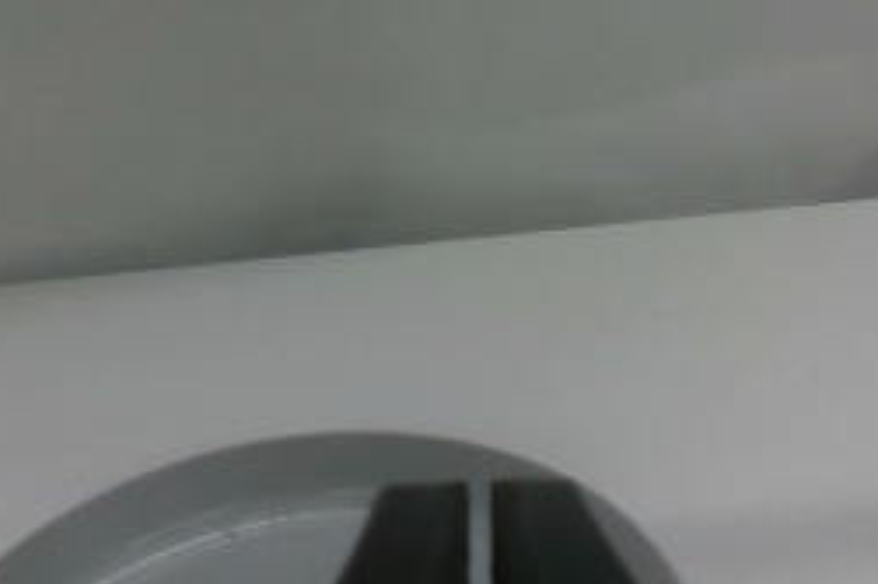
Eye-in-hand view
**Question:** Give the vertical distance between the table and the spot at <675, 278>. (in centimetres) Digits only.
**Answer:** 0.0

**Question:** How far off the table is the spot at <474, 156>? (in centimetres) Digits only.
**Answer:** 2.2

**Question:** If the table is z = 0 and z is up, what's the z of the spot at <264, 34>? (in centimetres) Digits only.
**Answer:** 8.3

